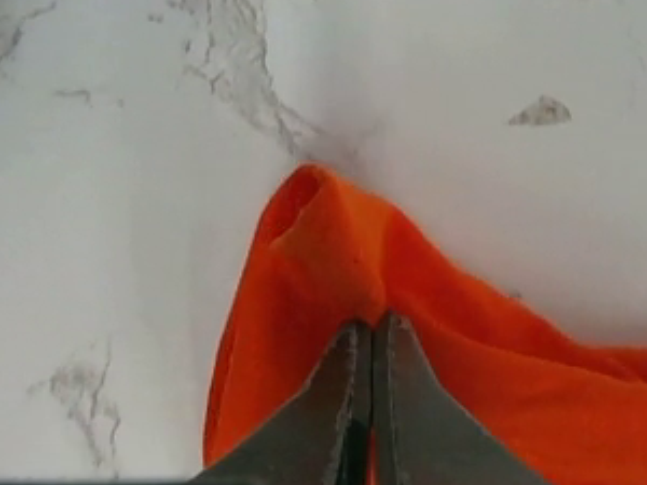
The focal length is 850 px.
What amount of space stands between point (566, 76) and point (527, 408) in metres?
0.066

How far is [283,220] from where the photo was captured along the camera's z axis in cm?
17.1

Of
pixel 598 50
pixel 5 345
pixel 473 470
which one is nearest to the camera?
pixel 473 470

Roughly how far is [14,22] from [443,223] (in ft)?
0.313

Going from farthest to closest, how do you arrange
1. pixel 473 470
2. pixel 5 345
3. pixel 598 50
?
pixel 5 345
pixel 598 50
pixel 473 470

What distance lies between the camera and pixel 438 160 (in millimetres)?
168

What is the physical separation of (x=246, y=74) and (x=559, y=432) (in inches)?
3.71

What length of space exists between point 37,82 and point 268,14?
0.162ft

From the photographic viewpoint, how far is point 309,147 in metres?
0.170

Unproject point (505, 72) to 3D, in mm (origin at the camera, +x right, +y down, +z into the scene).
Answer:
(36, -33, 164)

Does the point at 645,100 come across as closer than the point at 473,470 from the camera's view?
No

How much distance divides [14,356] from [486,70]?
4.53 inches

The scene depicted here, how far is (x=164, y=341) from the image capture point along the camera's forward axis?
0.180 m

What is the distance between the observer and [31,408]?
18.5cm

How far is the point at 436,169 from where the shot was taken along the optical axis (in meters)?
0.168

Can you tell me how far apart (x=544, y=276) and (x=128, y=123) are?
0.090 m

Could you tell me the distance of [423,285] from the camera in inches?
6.56

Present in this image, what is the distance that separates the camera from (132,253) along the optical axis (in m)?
0.178

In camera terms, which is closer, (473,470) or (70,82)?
(473,470)

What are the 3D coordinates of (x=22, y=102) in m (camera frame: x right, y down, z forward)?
(-0.061, -0.029, 0.176)

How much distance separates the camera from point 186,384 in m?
0.180

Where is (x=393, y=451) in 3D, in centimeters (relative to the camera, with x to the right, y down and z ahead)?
(0.7, 2.2, 8.8)

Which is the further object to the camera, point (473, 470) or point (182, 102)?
point (182, 102)
